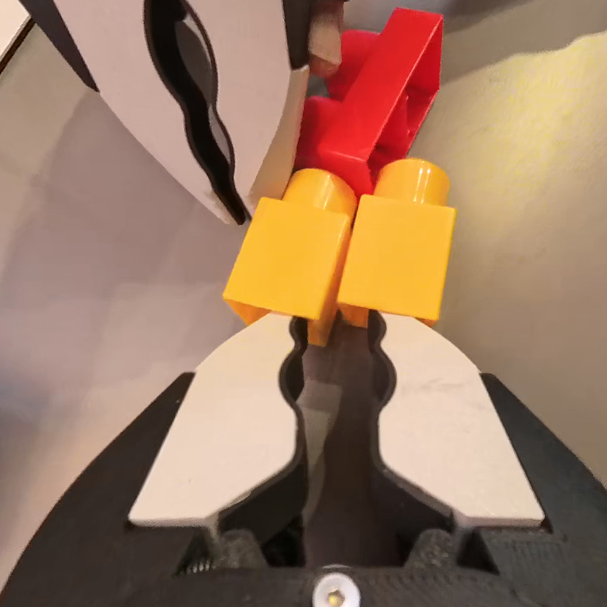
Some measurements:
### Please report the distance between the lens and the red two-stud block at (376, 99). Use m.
Estimated at 0.135 m.

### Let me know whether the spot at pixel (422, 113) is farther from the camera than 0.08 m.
yes

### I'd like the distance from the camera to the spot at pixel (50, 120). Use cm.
Somewhere near 20.0 cm.

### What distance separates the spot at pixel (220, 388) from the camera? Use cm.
The depth is 8.9 cm.

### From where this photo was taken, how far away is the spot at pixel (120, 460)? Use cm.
7.3 cm or so.

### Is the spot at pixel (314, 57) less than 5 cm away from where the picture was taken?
no

